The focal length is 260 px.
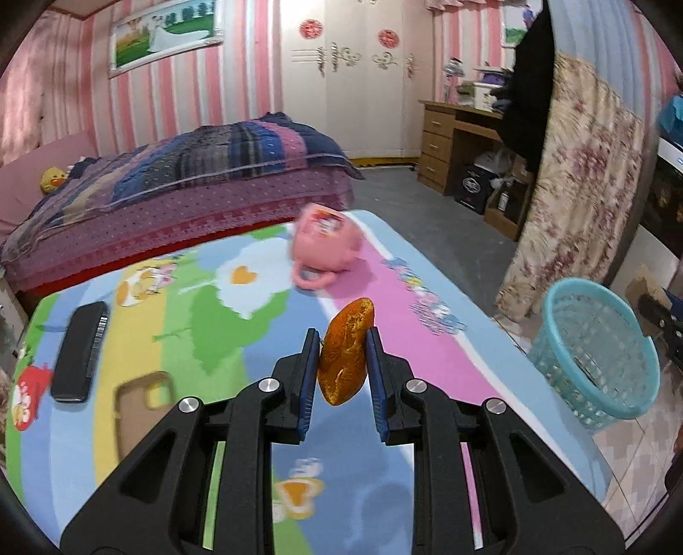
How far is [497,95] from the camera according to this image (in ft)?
3.749

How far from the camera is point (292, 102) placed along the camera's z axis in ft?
6.255

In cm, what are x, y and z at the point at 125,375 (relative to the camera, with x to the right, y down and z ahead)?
(-23.1, 11.0, 19.5)

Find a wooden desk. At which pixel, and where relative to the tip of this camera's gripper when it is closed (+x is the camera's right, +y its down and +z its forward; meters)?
[452, 136], offset (0.811, -1.020, 1.492)

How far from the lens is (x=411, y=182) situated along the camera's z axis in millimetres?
2141

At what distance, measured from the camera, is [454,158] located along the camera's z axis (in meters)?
1.732

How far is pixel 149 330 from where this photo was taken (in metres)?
0.246

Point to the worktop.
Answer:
(341,466)

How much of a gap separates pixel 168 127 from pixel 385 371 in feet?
10.164

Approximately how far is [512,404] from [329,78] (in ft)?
8.205

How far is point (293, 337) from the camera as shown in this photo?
254 millimetres

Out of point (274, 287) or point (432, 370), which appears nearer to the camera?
point (432, 370)

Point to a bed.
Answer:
(170,183)

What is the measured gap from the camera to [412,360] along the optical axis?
0.752 ft

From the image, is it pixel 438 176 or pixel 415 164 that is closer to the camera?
pixel 438 176

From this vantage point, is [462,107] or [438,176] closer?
[462,107]

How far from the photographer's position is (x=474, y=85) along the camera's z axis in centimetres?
152.8

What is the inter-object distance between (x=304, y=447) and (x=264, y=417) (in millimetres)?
139

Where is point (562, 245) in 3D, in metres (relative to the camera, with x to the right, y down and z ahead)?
(0.743, -0.089, 0.652)

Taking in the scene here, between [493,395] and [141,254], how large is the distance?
1.213m
